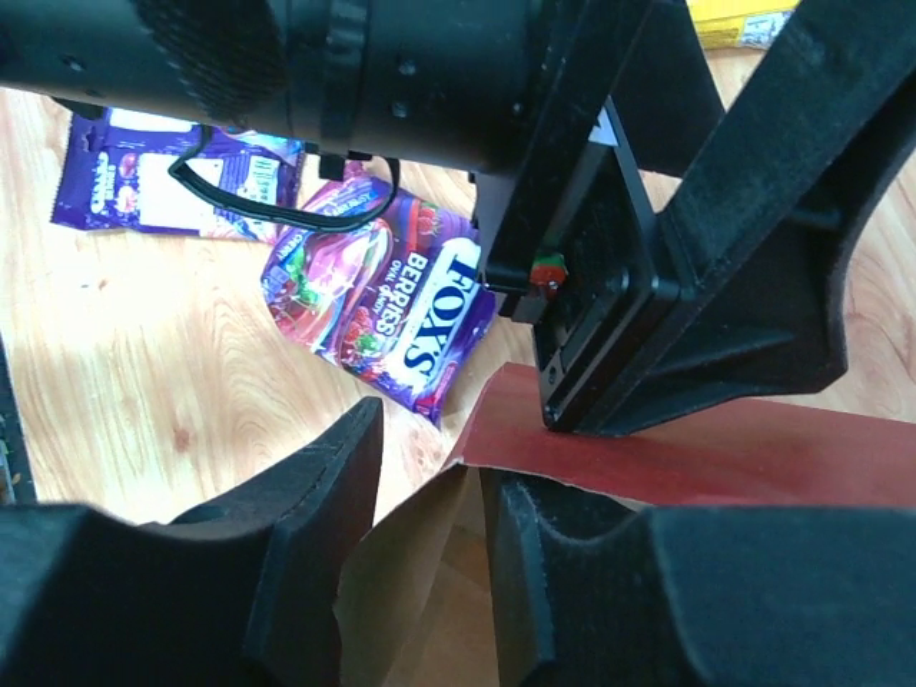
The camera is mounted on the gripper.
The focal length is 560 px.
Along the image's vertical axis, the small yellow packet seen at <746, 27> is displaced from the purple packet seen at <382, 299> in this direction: up.
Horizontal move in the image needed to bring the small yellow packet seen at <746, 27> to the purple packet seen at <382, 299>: left.
